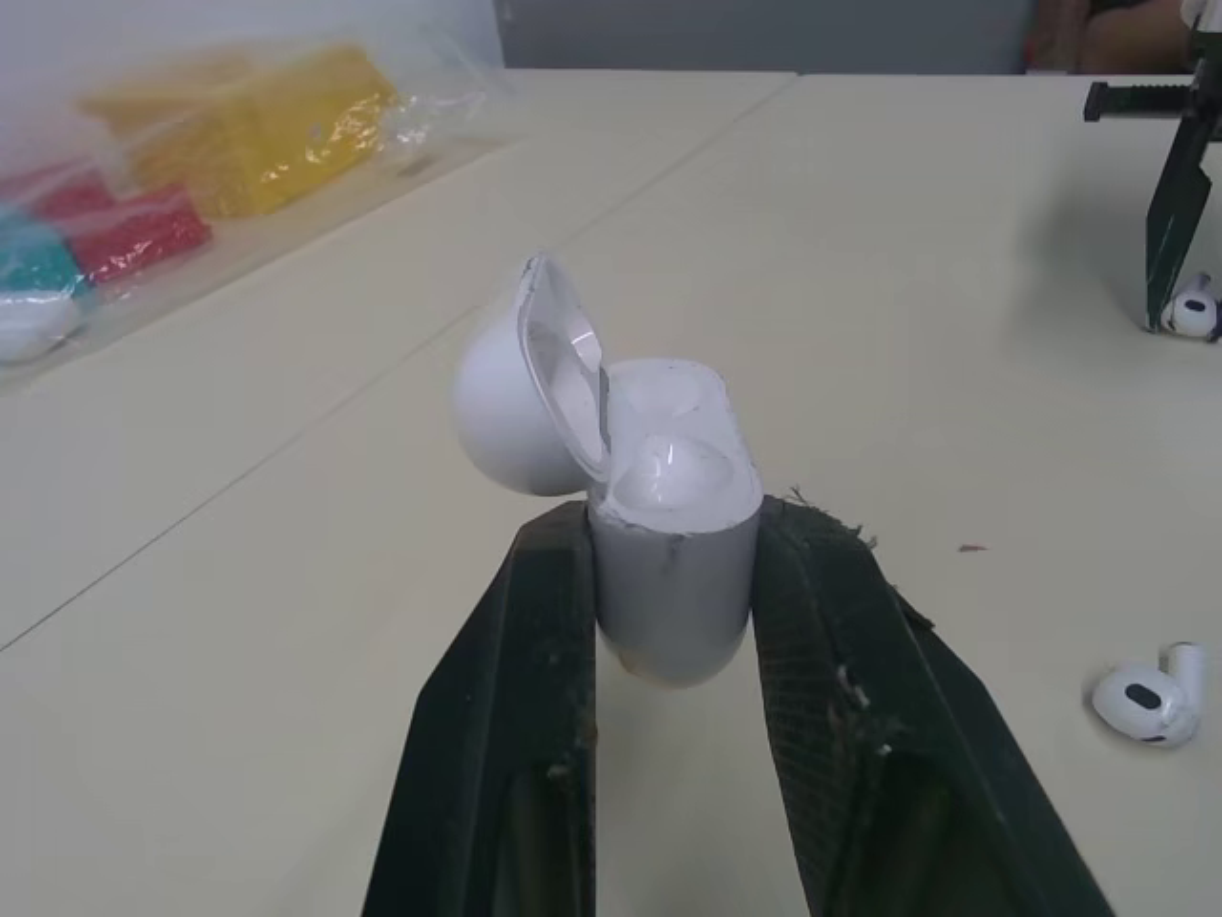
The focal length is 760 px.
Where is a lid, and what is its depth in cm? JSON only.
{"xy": [531, 381], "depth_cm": 8.2}
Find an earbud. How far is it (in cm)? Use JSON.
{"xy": [1152, 705], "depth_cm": 15.0}
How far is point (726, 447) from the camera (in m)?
0.09
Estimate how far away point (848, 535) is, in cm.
7.9
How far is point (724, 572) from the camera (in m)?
0.08
